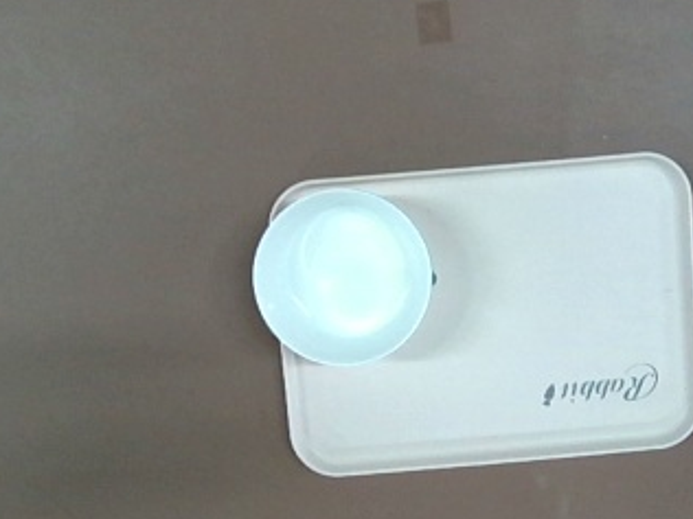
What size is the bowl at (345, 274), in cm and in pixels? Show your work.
Real size ≈ 12.0 cm
Edge pixels: (253, 277), (433, 277)
Size in the image = 433 − 253 = 180 px
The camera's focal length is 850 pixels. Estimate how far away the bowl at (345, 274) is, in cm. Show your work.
Distance from the camera = focal length × real size / size in the image = 850 × 12.0 / 180 = 56.7 cm
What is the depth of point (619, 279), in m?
0.622
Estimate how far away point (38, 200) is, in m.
0.615
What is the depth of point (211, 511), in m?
0.639
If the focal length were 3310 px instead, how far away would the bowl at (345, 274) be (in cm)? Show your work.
Distance from the camera = focal length × real size / size in the image = 3310 × 12.0 / 180 = 220.7 cm
